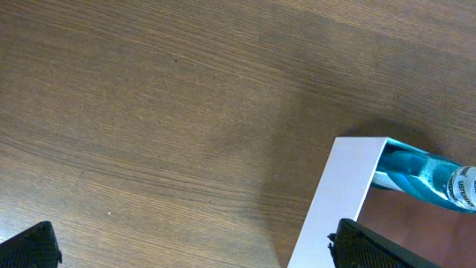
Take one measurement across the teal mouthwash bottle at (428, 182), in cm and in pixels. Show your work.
Real size ≈ 3.9 cm
Edges: (424, 200), (436, 156)
Size in the image = √((436 - 424)² + (200 - 156)²) = 46 px
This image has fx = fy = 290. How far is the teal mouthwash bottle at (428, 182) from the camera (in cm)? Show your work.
Depth = focal length × real size / size in the image = 290 × 3.9 / 46 = 24.6 cm
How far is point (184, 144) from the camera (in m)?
0.358
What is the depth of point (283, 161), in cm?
36.3
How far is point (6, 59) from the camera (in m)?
0.352
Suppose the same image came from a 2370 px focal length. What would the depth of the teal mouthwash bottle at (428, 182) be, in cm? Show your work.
Depth = focal length × real size / size in the image = 2370 × 3.9 / 46 = 200.9 cm
